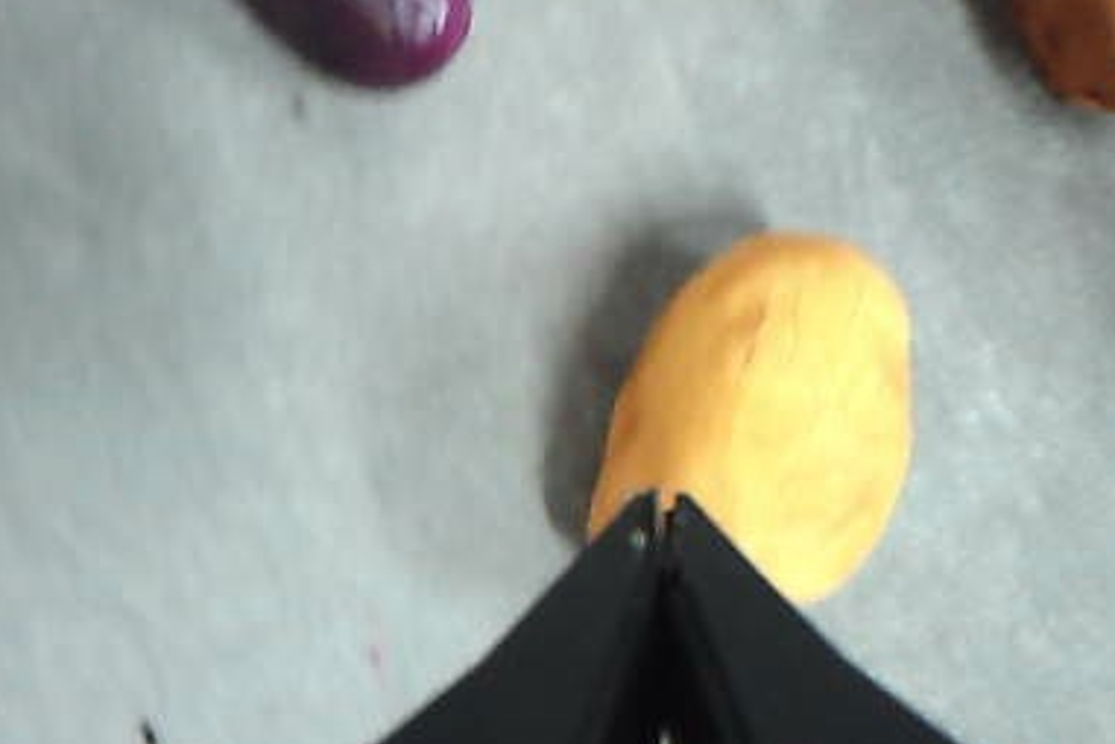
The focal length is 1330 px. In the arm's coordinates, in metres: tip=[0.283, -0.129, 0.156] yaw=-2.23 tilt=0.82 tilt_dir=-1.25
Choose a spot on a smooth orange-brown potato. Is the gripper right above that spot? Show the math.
Smooth orange-brown potato: pixel (759, 399)
Going straight down, the gripper lands at: (271, 608)
Gap right in the image ≈ 0.078 m
Gap up in the image ≈ 0.038 m
Image right, in the arm's axes = (cos(yaw), sin(yaw)) = (cos(-2.23), sin(-2.23)) = (-0.612, -0.790)
Image up, in the arm's axes = (-sin(yaw), cos(yaw)) = (0.790, -0.612)
Move = gap right × image right + gap up × image up = 0.078 × (-0.612, -0.790) + 0.038 × (0.790, -0.612) = (-0.018, -0.085) m
Goal = tip + move = (0.283, -0.129) + (-0.018, -0.085) = (0.265, -0.214) m
Length of the move = √((-0.018)² + (-0.085)²) = 0.087 m
Lined up (within 0.02 m)? 0.087 ≥ 0.02, so no
